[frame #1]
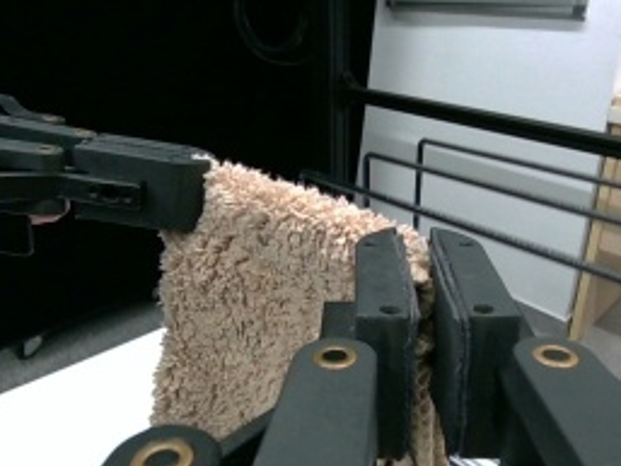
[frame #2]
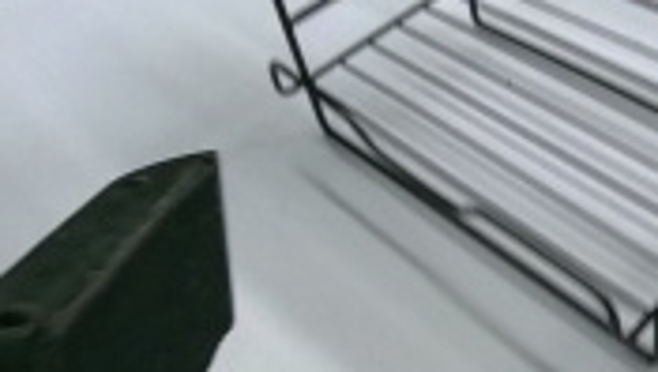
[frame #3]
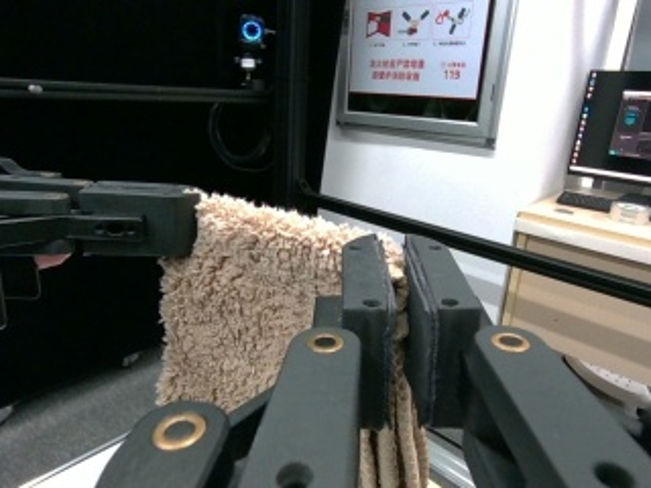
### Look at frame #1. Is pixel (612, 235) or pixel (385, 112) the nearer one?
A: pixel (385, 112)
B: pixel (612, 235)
B

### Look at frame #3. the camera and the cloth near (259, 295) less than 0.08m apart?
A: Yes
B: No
B

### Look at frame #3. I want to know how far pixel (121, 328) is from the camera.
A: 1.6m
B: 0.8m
A

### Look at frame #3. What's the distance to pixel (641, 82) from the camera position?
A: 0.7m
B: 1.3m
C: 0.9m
B

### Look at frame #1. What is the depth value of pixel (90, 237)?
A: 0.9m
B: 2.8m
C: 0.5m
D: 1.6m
D

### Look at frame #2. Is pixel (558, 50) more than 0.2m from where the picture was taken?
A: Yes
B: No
A

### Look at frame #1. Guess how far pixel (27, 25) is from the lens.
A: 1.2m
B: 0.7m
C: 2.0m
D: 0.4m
A

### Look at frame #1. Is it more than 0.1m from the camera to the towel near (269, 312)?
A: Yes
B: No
A

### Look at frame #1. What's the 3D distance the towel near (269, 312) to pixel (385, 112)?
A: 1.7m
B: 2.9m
A

